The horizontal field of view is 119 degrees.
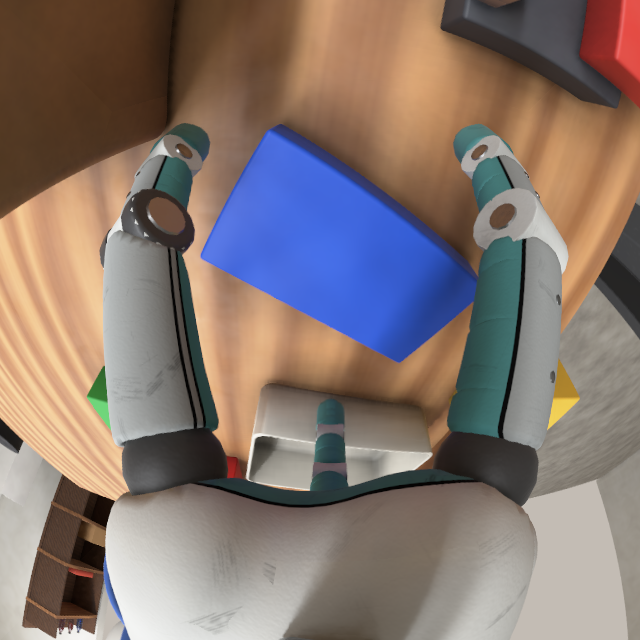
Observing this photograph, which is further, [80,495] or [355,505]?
[80,495]

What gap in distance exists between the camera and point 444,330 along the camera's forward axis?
8.05 inches

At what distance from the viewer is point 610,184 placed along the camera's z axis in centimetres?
11.9

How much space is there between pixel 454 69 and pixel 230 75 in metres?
0.103

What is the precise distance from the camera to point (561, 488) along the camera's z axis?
12.743 ft

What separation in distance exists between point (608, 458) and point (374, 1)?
620.8cm

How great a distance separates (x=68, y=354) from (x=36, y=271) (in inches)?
4.09

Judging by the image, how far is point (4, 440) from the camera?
1.232 meters

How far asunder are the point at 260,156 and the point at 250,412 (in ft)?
0.771

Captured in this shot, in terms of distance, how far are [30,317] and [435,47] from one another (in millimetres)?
379

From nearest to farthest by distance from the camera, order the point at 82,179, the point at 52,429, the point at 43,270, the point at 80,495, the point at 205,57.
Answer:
1. the point at 205,57
2. the point at 82,179
3. the point at 43,270
4. the point at 52,429
5. the point at 80,495

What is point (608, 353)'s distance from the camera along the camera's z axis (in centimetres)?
145.1

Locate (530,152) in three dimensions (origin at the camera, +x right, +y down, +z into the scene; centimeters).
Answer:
(11.2, -8.9, 12.0)

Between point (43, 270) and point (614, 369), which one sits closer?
point (43, 270)

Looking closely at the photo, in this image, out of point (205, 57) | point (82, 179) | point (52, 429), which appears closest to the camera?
point (205, 57)

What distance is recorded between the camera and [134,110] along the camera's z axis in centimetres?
8.7

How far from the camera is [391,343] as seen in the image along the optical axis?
0.563 ft

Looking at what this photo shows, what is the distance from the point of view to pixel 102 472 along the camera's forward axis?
528 mm

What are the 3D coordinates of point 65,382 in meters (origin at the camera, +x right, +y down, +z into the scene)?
(-0.309, 0.076, 0.279)

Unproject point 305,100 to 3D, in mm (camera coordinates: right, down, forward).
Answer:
(-7, -100, 115)

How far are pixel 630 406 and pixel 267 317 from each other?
155.02 inches

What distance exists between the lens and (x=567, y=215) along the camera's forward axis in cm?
13.9

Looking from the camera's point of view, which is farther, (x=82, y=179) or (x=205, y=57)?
(x=82, y=179)
